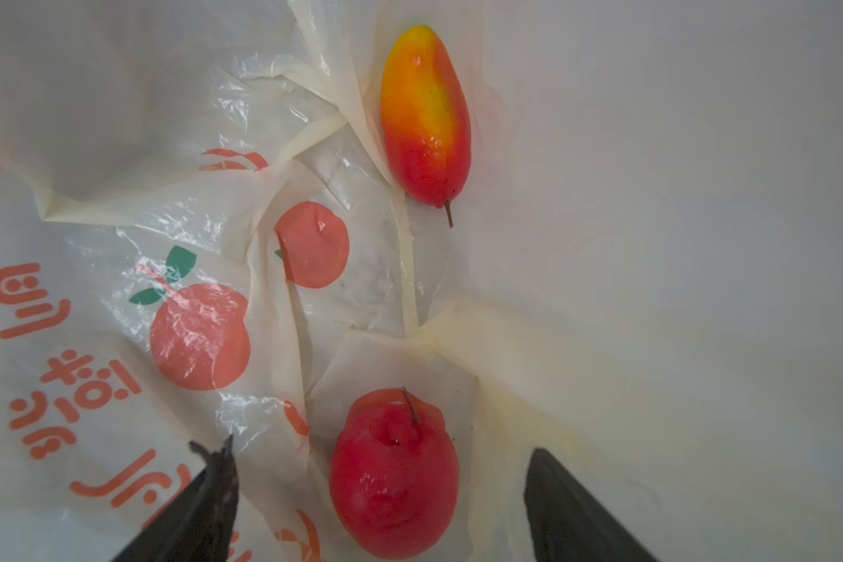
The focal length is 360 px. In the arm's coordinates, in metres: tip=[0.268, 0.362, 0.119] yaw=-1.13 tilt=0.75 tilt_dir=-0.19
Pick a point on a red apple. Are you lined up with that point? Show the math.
Red apple: pixel (392, 480)
Going straight down, the gripper lands at: (295, 396)
Gap right in the image ≈ 0.038 m
Gap up in the image ≈ -0.032 m
Image right, in the arm's axes = (cos(yaw), sin(yaw)) = (cos(-1.13), sin(-1.13)) = (0.427, -0.904)
Image up, in the arm's axes = (-sin(yaw), cos(yaw)) = (0.904, 0.427)
Move = gap right × image right + gap up × image up = 0.038 × (0.427, -0.904) + (-0.032) × (0.904, 0.427) = (-0.013, -0.048) m
Goal = tip + move = (0.268, 0.362) + (-0.013, -0.048) = (0.255, 0.314) m
Distance to move = √((-0.013)² + (-0.048)²) = 0.050 m
Lined up (within 0.02 m)? 0.050 ≥ 0.02, so no
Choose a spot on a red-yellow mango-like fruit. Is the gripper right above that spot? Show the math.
Red-yellow mango-like fruit: pixel (425, 113)
Going straight down, the gripper lands at: (295, 396)
Gap right in the image ≈ 0.053 m
Gap up in the image ≈ 0.134 m
Image right, in the arm's axes = (cos(yaw), sin(yaw)) = (cos(-1.13), sin(-1.13)) = (0.427, -0.904)
Image up, in the arm's axes = (-sin(yaw), cos(yaw)) = (0.904, 0.427)
Move = gap right × image right + gap up × image up = 0.053 × (0.427, -0.904) + 0.134 × (0.904, 0.427) = (0.144, 0.009) m
Goal = tip + move = (0.268, 0.362) + (0.144, 0.009) = (0.412, 0.371) m
Distance to move = √(0.144² + 0.009²) = 0.144 m
Lined up (within 0.02 m)? 0.144 ≥ 0.02, so no
